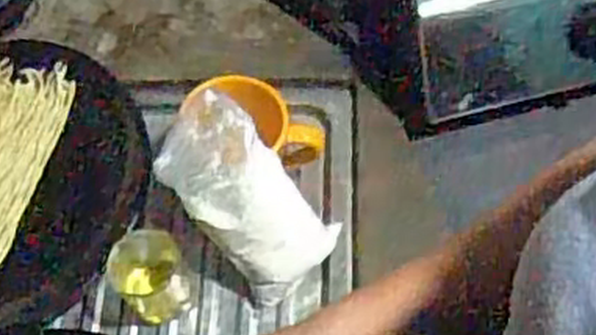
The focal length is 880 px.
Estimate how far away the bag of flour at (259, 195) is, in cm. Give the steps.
Endpoints: (180, 107), (315, 268)
Physical size ≈ 15.0 cm
Size in the image = sqrt((315 - 180)^2 + (268 - 107)^2) = 210 px
Distance = focal length * physical size / size in the image = 880 * 15.0 / 210 = 62.9 cm
